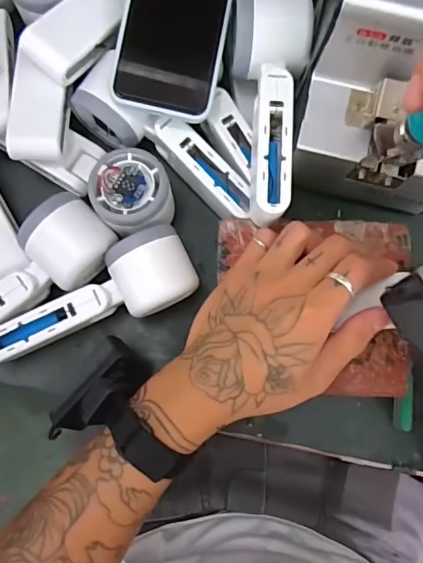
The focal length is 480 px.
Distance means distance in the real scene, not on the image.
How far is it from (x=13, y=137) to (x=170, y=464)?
255mm

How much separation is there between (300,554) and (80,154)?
0.412 m

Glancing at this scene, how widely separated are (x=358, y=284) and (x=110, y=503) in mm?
211

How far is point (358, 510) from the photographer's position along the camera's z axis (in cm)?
50.3

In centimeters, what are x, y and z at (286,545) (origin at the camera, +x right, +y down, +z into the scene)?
(7.3, 25.8, 46.4)

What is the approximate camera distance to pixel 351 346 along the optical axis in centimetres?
32.1

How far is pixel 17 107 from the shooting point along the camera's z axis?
1.177 feet

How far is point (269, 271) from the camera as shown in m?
0.323

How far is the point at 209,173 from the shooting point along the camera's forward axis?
37.2 centimetres

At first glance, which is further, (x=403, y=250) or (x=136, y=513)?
(x=403, y=250)

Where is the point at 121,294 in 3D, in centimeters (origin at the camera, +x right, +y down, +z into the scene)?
(-6.7, 1.0, 36.1)

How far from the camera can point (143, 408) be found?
31.7cm

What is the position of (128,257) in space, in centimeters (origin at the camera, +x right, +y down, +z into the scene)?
(-5.9, -1.7, 34.8)

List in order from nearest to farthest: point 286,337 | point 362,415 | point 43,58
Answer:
point 286,337, point 43,58, point 362,415

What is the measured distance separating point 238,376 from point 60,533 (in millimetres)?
152

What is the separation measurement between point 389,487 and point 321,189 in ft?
1.093

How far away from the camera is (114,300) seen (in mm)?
359

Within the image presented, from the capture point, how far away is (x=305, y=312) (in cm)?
29.7

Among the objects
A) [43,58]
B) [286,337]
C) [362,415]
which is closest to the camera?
[286,337]

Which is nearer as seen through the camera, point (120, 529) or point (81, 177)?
point (120, 529)

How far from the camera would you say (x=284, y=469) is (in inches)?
20.79

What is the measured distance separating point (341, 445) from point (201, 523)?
196mm

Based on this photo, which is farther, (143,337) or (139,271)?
(143,337)
